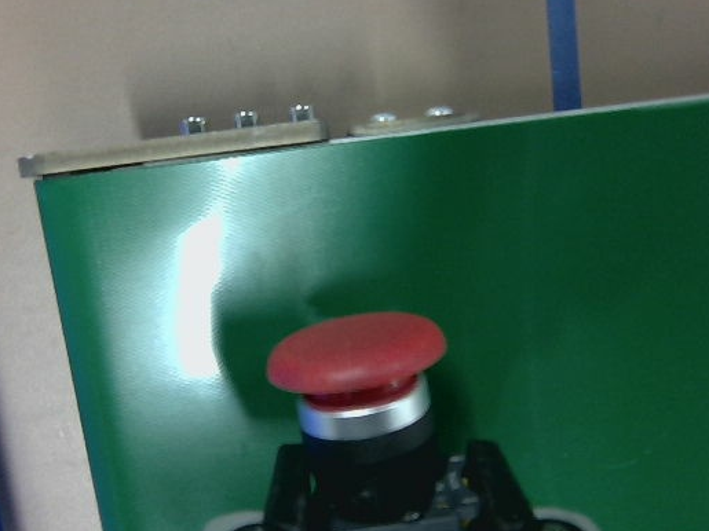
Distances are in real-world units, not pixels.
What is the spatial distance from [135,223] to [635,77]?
0.18 m

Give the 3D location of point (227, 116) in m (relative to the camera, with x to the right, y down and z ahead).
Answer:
(-0.046, -0.054, 0.229)

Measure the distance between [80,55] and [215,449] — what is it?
146 millimetres

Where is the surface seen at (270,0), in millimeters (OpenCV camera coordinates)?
(-29, -93, 222)

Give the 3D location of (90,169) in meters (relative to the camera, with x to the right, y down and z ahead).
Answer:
(-0.068, -0.025, 0.164)

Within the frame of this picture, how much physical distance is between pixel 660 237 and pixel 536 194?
3.5 cm

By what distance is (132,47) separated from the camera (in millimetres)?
224

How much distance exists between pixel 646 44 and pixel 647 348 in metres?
0.12

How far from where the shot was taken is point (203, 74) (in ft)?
0.74

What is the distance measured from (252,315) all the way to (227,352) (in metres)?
0.01

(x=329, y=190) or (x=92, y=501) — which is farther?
(x=92, y=501)

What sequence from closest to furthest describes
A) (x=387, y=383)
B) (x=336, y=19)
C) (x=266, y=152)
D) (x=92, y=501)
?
1. (x=387, y=383)
2. (x=266, y=152)
3. (x=336, y=19)
4. (x=92, y=501)

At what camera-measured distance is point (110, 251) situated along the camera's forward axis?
16.7 cm

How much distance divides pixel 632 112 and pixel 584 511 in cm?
11.0

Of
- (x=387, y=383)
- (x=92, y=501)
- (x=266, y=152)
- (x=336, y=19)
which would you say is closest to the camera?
(x=387, y=383)

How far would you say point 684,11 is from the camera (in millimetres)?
225

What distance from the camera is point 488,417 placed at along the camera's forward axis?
17.7 cm

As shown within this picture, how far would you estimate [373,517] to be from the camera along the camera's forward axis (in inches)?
5.50

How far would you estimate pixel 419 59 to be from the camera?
8.92 inches

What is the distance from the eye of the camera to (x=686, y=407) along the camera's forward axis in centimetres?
17.8

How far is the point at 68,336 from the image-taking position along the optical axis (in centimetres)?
17.3

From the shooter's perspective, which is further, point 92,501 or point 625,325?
point 92,501

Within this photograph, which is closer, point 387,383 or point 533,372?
point 387,383
